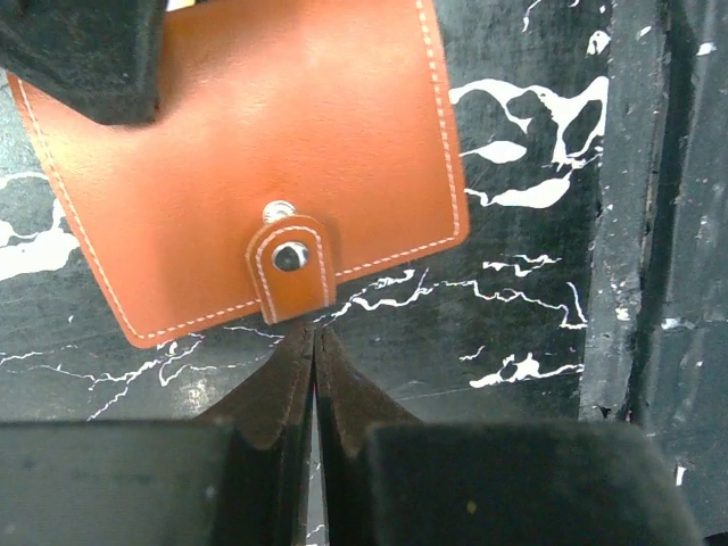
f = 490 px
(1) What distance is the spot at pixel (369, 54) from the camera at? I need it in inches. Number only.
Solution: 4.9
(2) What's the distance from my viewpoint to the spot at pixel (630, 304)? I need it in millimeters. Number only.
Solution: 199
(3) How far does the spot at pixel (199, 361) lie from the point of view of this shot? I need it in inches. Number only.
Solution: 6.0
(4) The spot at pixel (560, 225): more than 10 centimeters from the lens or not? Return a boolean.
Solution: true
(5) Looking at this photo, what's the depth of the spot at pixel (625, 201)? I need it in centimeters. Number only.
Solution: 18.4
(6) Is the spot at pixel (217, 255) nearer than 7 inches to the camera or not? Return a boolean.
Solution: true
